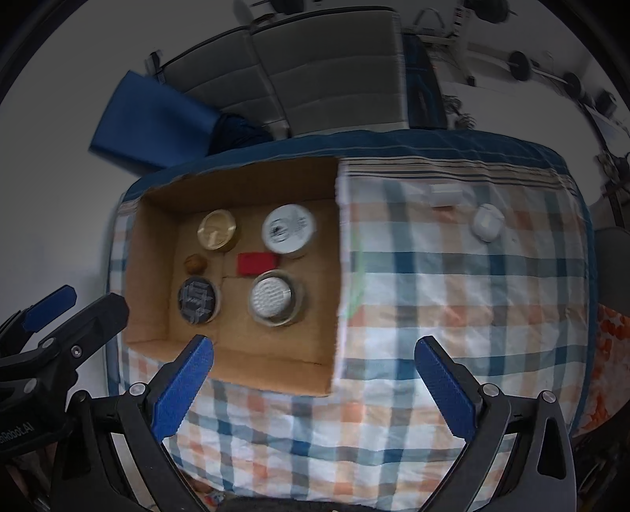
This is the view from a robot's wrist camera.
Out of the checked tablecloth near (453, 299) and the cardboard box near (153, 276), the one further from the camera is the cardboard box.
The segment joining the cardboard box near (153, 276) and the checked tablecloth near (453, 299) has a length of 18.7 inches.
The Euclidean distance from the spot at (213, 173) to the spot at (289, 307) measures 7.9 inches.
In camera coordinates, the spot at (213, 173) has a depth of 11.1 inches.
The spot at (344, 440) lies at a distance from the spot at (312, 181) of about 14.5 inches.
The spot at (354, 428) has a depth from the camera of 11.4 inches.
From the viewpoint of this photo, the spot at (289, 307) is 11.3 inches away.
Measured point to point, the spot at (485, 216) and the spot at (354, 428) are 14.0 inches apart.
